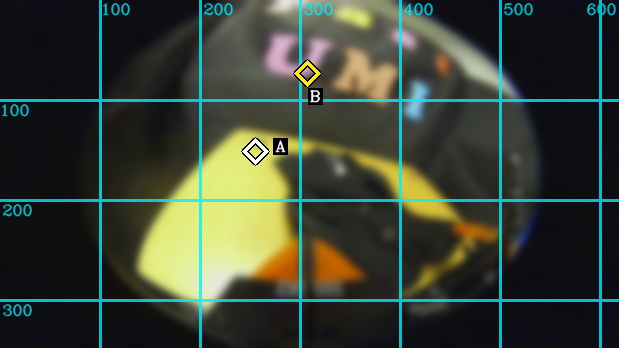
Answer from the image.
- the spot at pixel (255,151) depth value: 48.8 centimetres
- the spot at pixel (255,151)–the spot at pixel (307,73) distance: 47.1 centimetres
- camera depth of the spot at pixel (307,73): 54.8 centimetres
